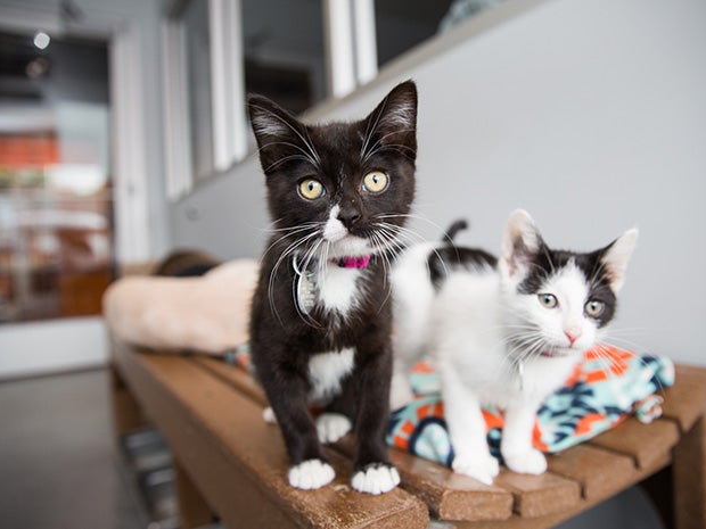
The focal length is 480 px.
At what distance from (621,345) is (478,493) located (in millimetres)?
238

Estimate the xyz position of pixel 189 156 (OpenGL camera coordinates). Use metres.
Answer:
(-1.19, 0.79, -3.55)

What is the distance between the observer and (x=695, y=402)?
622 millimetres

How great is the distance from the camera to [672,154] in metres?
0.66

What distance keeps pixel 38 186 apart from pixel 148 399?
9.54 ft

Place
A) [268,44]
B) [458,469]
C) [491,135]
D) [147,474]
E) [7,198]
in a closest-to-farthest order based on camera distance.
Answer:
1. [458,469]
2. [491,135]
3. [147,474]
4. [268,44]
5. [7,198]

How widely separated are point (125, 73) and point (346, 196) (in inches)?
160

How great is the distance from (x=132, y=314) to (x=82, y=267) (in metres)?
2.46

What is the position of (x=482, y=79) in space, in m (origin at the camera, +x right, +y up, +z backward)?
(0.23, 0.33, -0.85)

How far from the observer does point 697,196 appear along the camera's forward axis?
25.8 inches

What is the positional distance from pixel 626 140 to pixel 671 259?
19 cm

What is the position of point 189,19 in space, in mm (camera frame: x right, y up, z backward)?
(-1173, 1764, -3480)

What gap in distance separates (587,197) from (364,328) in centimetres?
40

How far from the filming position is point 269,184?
0.48m

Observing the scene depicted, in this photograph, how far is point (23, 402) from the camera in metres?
2.68

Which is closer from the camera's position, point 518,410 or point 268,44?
point 518,410

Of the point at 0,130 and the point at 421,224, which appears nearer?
the point at 421,224

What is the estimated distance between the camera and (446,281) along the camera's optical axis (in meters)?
0.72

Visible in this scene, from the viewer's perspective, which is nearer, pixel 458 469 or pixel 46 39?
pixel 458 469

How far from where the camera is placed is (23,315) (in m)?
3.43

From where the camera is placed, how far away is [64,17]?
3520 millimetres

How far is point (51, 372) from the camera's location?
3.40 m

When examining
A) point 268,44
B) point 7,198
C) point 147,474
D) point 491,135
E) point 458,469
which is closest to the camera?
point 458,469
